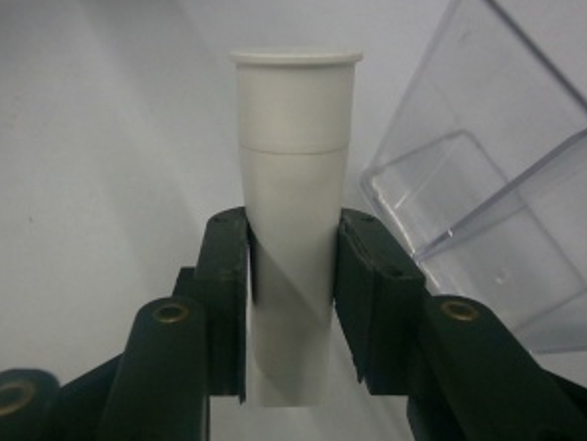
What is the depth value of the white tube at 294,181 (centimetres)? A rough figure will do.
The white tube at 294,181 sits about 9 centimetres away.

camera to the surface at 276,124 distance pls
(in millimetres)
It's 81 millimetres away.

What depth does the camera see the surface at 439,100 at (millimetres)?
That's 205 millimetres.

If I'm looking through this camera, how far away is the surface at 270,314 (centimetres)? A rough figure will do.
Somewhere near 10 centimetres.

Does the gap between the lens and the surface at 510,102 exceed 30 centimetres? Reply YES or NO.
NO

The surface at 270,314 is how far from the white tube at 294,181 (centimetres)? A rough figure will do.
It comes to 4 centimetres.

